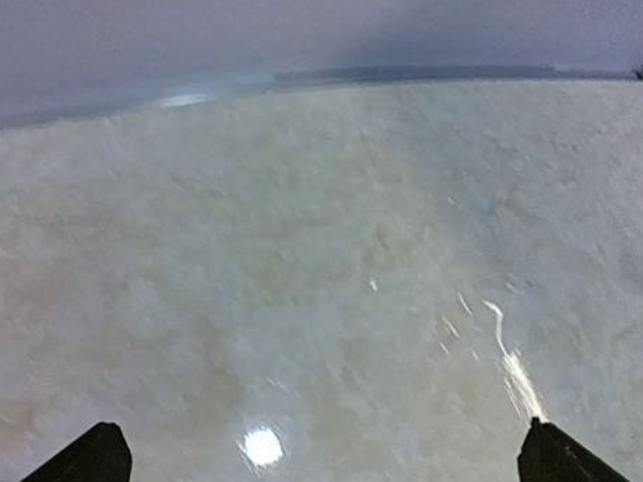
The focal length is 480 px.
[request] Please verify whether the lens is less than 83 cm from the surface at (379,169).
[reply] yes
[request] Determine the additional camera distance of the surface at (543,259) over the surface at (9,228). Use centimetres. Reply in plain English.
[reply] Looks like 8.8 cm.
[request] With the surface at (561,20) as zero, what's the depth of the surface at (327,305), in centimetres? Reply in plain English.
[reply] Roughly -23.5 cm.
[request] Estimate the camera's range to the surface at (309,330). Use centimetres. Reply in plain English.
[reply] Close to 35.6 cm.
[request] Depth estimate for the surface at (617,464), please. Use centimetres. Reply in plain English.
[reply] 32.6 cm.
